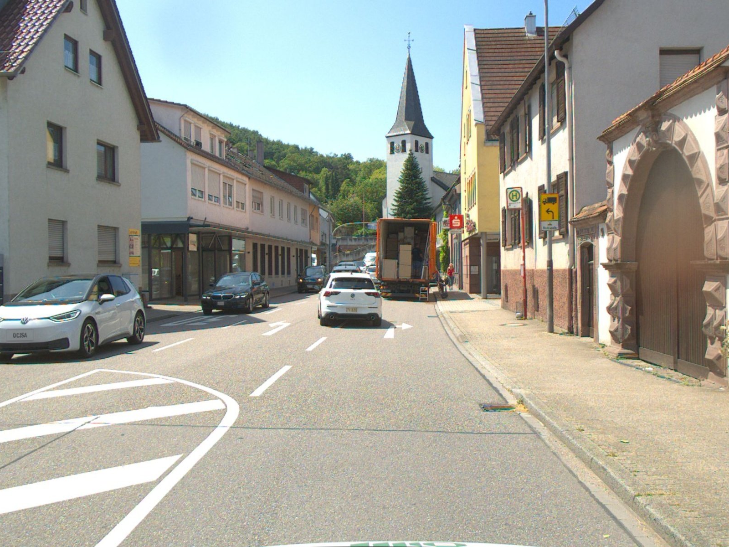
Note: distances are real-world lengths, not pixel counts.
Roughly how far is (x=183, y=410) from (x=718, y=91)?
782 cm

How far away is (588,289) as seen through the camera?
16469mm

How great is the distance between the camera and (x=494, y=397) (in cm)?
914

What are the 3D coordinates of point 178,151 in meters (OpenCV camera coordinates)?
(-8.75, -5.49, 34.64)

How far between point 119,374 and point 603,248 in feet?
31.2

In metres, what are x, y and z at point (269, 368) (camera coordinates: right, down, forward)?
(-1.50, 1.43, 11.59)

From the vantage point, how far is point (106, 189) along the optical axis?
2684cm

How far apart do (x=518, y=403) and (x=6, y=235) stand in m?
17.1

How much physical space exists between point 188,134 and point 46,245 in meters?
15.7

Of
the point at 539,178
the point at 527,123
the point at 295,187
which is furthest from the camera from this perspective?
the point at 295,187

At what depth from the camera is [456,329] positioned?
1893 cm

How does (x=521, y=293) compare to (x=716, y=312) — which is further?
(x=521, y=293)

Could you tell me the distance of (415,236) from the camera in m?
42.0

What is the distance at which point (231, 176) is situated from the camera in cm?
4121

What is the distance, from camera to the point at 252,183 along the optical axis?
46.5m

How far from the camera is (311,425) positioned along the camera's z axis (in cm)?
735

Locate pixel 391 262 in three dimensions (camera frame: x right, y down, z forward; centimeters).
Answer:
(137, -52, 3691)

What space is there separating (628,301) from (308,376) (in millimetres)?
6516

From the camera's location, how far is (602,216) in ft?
47.7

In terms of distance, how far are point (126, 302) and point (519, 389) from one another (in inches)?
372

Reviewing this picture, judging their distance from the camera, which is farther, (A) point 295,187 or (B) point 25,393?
(A) point 295,187

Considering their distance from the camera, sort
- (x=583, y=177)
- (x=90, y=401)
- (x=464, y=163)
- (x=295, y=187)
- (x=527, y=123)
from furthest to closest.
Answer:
(x=295, y=187)
(x=464, y=163)
(x=527, y=123)
(x=583, y=177)
(x=90, y=401)
